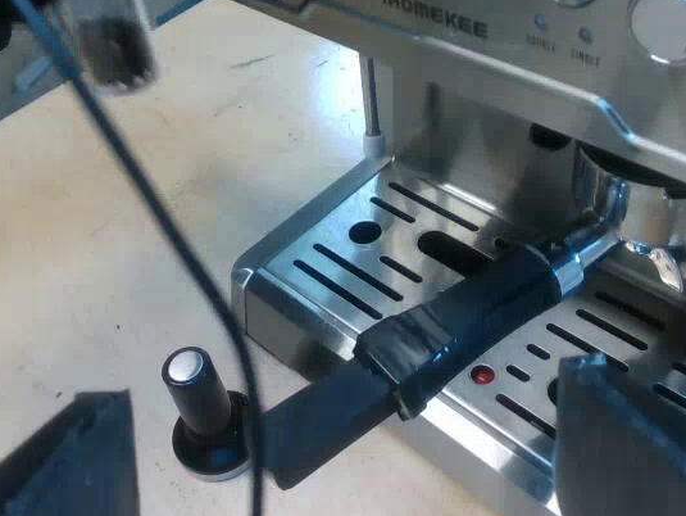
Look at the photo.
Q: Is it the case that the surface at 507,84 is closer to the camera than the surface at 75,272?
A: yes
Q: What's the camera depth reading for the surface at 572,98 (centimetres)?
A: 20.2 centimetres
Q: Find the real distance, not the image one, between the surface at 627,49 and the surface at 222,481. Answer in centimetres.
A: 30.9 centimetres
Q: How far does the surface at 75,220 lie from the point of view of this shot (centimetres)?
A: 57.4 centimetres
